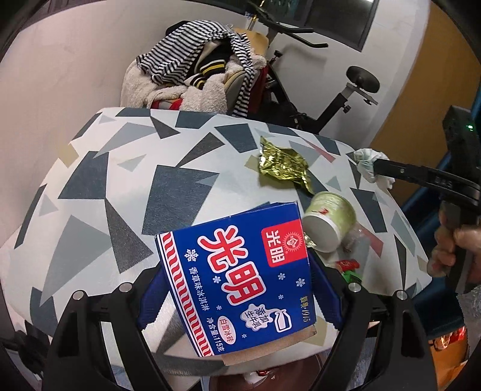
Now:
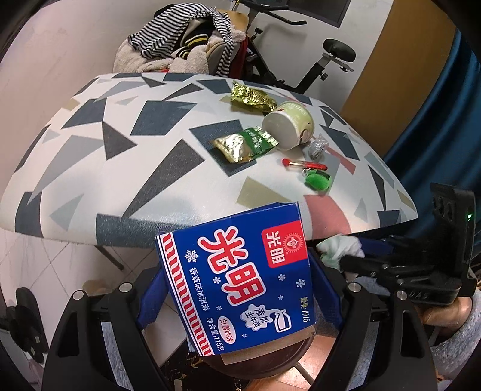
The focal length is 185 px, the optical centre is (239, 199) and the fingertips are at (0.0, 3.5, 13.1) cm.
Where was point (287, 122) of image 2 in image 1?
[330, 230]
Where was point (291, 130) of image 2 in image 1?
[333, 237]
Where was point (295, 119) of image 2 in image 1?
[339, 224]
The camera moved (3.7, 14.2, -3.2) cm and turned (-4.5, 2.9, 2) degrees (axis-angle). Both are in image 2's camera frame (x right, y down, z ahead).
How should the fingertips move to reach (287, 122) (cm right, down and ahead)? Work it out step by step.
In image 1: (330, 230)
Lens distortion: too large to triangulate
Depth by eye ≈ 26.7 cm
Right of the camera ≈ 7.6 cm
Down from the camera ≈ -12.1 cm
Offset = (right, down, depth) - fingertips = (7.6, -12.1, 26.7) - (0.0, 3.5, 13.1) = (7.6, -15.6, 13.6) cm
If I closed now, would that point be between the fingertips? no
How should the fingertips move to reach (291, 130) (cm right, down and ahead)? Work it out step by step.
In image 1: (333, 237)
Lens distortion: too large to triangulate
Depth by eye ≈ 27.3 cm
Right of the camera ≈ 8.4 cm
Down from the camera ≈ -11.0 cm
Offset = (right, down, depth) - fingertips = (8.4, -11.0, 27.3) - (0.0, 3.5, 13.1) = (8.4, -14.5, 14.2) cm
If I closed now, would that point be between the fingertips? no
